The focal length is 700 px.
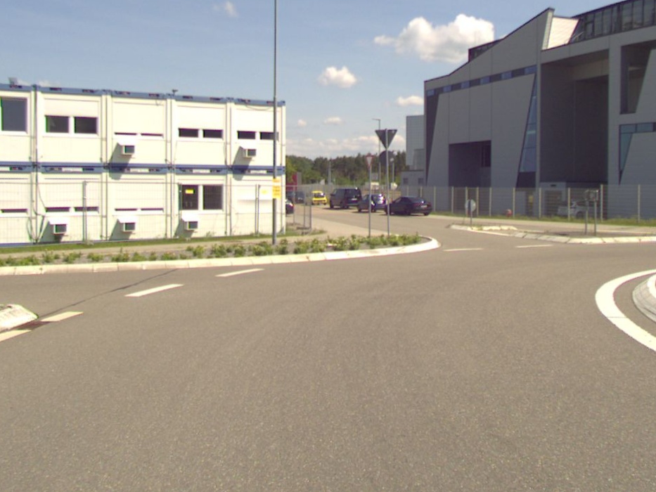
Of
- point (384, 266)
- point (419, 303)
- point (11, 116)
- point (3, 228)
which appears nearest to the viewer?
point (419, 303)

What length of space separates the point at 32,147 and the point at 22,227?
2760mm

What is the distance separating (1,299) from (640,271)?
11.5 metres

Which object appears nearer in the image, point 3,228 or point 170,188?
point 3,228

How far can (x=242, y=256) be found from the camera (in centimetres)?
1779

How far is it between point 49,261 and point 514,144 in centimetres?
5710

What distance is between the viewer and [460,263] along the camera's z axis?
16.2m

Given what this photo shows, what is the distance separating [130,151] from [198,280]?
46.5ft

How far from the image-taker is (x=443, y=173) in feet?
258

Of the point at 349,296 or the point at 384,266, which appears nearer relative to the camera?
the point at 349,296

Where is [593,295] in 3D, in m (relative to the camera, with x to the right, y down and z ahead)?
(3.77, 0.67, 10.19)

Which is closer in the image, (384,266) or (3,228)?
(384,266)

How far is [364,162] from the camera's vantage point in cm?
2514

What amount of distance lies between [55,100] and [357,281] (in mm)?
17161

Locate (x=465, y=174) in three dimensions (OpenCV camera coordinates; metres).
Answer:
(15.29, -7.79, 78.65)

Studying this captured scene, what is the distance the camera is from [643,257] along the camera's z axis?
17.6 m

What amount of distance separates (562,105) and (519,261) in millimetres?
52411

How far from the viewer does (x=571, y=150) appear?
214ft

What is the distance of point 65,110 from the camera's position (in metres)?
24.9

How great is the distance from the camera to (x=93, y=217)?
25.7 meters

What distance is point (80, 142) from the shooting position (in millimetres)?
25170

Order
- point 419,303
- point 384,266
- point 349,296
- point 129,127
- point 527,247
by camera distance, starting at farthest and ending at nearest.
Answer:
point 129,127, point 527,247, point 384,266, point 349,296, point 419,303

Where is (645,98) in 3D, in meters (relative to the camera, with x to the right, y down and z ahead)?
(24.10, -10.93, 53.27)
